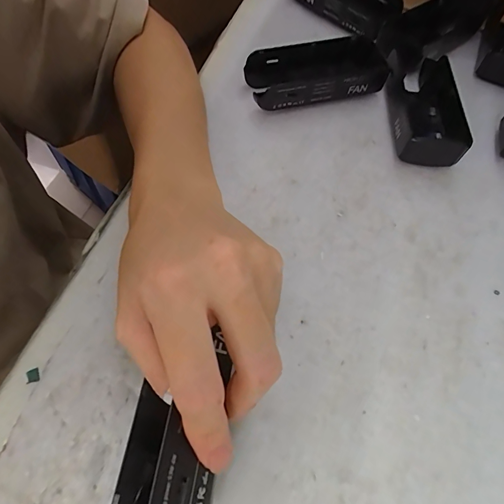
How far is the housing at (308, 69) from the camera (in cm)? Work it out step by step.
Edge pixels: (245, 82), (385, 60)
Actual size ≈ 11.3 cm
Size in pixels = √((385 − 245)² + (82 − 60)²) = 142 px
Focal length ≈ 370 px
Distance from the camera = focal length × actual size ÷ size in pixels = 370 × 11.3 ÷ 142 = 29.4 cm
